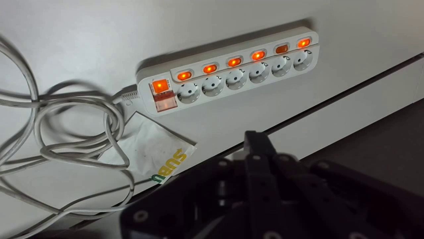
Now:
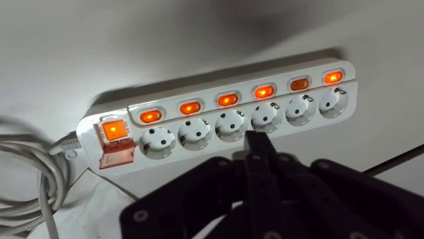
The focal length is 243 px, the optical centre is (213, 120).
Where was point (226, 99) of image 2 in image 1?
[233, 62]
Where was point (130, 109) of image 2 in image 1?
[171, 72]
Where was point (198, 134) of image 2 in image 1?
[212, 85]
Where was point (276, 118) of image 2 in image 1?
[264, 72]
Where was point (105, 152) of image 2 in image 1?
[155, 100]
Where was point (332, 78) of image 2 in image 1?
[303, 43]
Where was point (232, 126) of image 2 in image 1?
[235, 78]
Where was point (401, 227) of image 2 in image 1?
on the gripper
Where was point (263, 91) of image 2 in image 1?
[258, 55]
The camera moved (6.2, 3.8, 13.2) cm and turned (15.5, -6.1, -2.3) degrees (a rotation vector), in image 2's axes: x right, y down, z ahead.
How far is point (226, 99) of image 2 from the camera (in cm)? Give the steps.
In image 1: (233, 62)
Lens distortion: small
With the camera's turn undone = (233, 62) rotated by (-15.5, 6.1, 2.3) degrees = (260, 130)
Parallax in x = 260 - 226 = 34 px
Pixels from centre = 260 - 213 = 47 px
Depth = (focal length * move right - pixels from centre * move ahead) / parallax = (243 * 6.2 - 47 * 13.2) / 34 = (1506.6 - 620.4) / 34 = 886.2 / 34 = 26.1 cm
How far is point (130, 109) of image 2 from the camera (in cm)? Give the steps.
In image 1: (171, 72)
Lens distortion: small
With the camera's turn undone = (171, 72) rotated by (-15.5, 6.1, 2.3) degrees = (198, 138)
Parallax in x = 198 - 130 = 68 px
Pixels from centre = 198 - 213 = -15 px
Depth = (focal length * move right - pixels from centre * move ahead) / parallax = (243 * 6.2 - (-15) * 13.2) / 68 = (1506.6 - (-198)) / 68 = 1704.6 / 68 = 25.1 cm
